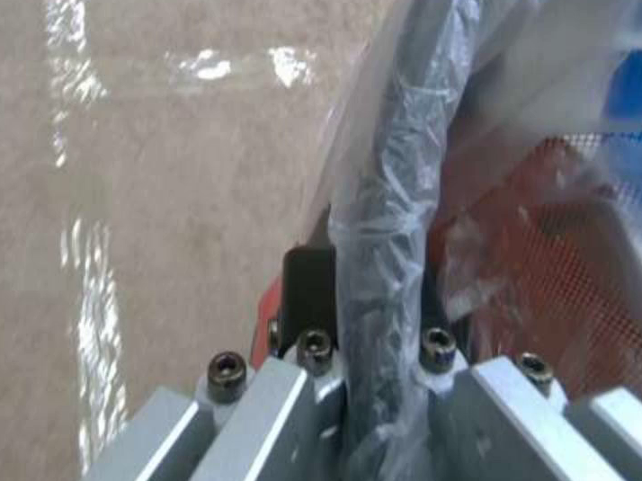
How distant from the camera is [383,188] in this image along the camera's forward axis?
9.9cm

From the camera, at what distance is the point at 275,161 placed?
0.505 meters

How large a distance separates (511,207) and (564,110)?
53 millimetres

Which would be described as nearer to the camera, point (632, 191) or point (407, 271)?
point (407, 271)

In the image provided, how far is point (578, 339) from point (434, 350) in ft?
0.504

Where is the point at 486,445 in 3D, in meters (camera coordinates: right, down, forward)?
(0.030, 0.028, 0.082)

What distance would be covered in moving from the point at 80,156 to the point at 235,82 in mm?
180

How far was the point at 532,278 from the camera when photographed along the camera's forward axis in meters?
0.227

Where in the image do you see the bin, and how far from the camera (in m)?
(575, 276), 0.213 m

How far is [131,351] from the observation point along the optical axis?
40.2 centimetres

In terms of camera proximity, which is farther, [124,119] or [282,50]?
[282,50]

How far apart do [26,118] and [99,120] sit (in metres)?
0.068

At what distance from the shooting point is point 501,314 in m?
0.240

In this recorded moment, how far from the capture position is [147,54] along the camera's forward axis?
0.492m

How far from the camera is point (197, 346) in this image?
423mm

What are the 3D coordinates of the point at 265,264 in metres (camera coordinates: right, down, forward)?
(-0.058, 0.019, 0.469)

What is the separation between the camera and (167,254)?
1.436 feet

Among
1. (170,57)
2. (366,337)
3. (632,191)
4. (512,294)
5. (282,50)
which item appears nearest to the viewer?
(366,337)
